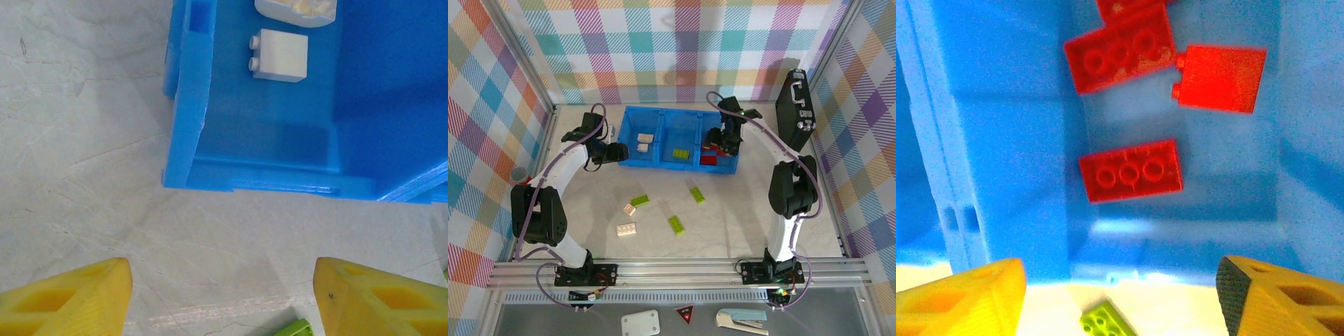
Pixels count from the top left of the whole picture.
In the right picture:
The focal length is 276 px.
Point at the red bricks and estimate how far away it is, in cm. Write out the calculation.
Location: (1130, 171)
Opposite edges: (1083, 180), (1178, 164)
Size in the image = sqrt((1178 - 1083)^2 + (180 - 164)^2) = 96 px
Physical size ≈ 6.4 cm
Depth = focal length * physical size / size in the image = 276 * 6.4 / 96 = 18.4 cm
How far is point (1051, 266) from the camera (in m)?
0.155
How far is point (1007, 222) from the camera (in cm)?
12.5
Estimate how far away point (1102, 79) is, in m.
0.172
